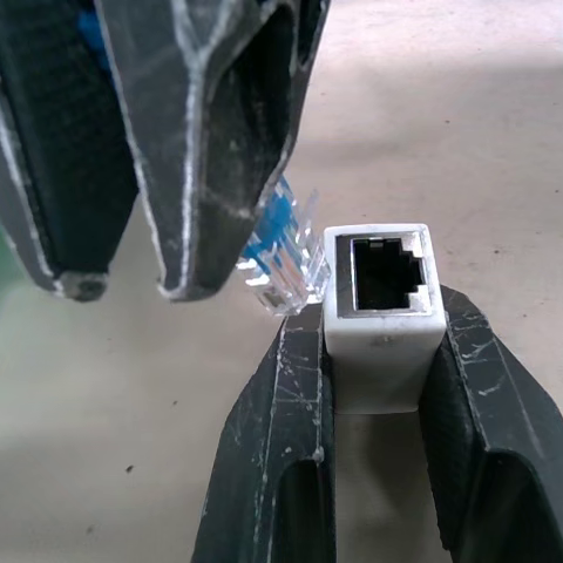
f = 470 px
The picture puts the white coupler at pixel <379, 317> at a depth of seven centimetres.
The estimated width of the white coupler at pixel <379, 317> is two centimetres.
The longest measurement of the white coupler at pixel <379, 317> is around three centimetres.
